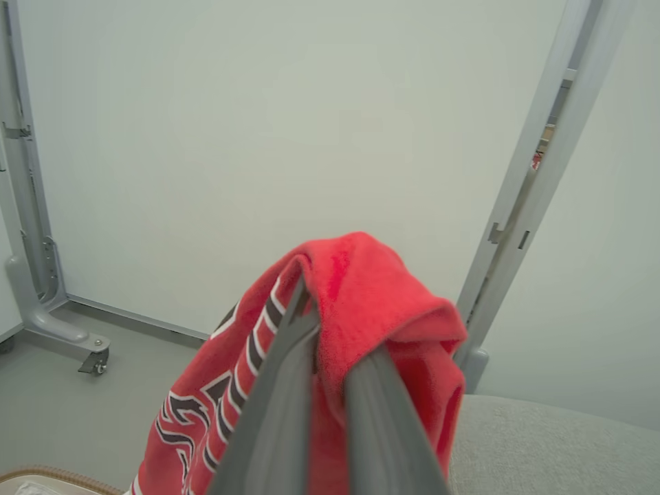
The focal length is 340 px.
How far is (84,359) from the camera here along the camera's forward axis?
0.775 metres

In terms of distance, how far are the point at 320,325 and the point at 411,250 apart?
592 millimetres

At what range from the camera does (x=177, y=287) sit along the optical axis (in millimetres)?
791

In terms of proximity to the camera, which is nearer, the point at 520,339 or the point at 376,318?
the point at 376,318

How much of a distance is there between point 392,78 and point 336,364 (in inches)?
22.34

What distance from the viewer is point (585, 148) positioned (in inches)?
21.37

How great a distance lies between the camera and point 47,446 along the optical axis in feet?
1.951

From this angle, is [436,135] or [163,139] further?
[163,139]

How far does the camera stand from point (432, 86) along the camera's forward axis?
54.5 cm

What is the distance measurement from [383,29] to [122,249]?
2.353 ft

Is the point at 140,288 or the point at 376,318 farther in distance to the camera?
the point at 140,288

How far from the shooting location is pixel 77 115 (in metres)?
0.669

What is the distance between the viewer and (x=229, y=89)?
23.48 inches

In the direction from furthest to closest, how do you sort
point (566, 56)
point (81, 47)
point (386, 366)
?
point (81, 47), point (566, 56), point (386, 366)

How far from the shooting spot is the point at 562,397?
2.340 feet

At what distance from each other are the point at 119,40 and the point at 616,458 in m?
0.951

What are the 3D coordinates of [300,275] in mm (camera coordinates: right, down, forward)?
(-9, 9, 106)

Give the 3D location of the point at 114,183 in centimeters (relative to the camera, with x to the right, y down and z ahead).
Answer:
(-47.1, -14.1, 71.5)

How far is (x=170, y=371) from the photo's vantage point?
803mm

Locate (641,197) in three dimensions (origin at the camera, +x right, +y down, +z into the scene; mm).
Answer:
(507, -81, 553)

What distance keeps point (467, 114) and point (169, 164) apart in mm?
566

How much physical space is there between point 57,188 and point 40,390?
0.455 m

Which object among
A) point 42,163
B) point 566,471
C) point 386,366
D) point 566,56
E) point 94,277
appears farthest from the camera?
point 94,277
